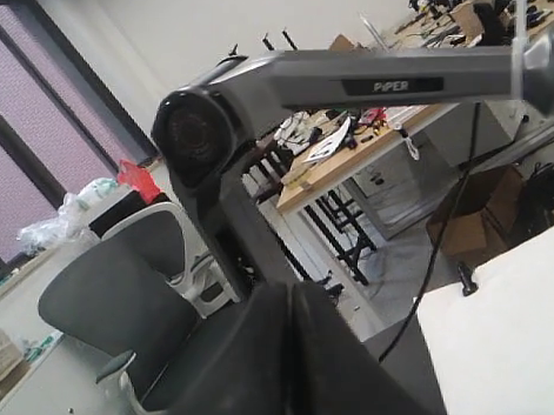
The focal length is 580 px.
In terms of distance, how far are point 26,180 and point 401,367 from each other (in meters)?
3.339

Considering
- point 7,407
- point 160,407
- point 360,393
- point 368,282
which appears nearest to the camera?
point 360,393

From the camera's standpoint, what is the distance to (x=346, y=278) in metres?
2.045

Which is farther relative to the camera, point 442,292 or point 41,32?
point 41,32

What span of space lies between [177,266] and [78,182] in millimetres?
1676

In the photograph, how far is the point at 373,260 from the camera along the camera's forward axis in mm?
3059

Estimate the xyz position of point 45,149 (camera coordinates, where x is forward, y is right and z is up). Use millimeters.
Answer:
(3890, -1558, 390)

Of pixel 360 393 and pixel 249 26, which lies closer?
pixel 360 393

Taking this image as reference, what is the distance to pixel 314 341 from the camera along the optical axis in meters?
0.093

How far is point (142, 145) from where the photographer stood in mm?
5025

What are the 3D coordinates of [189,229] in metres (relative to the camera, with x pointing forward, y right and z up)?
(2.553, -0.384, -0.097)

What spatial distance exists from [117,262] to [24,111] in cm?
195.1

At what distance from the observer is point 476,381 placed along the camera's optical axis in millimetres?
628

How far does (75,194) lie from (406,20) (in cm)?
281.2

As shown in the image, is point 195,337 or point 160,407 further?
point 195,337

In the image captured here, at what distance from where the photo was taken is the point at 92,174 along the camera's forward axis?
4160 mm

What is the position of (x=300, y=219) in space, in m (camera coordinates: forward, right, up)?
(1.991, 0.081, -0.040)

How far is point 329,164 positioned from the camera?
6.508 feet

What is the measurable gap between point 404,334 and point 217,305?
191.3 cm

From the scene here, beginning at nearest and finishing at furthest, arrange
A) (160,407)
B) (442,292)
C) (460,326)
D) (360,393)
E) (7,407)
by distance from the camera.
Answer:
(360,393)
(460,326)
(442,292)
(7,407)
(160,407)

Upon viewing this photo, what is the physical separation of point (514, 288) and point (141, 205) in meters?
2.896

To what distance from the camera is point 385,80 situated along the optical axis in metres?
0.426

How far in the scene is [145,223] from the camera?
8.490ft
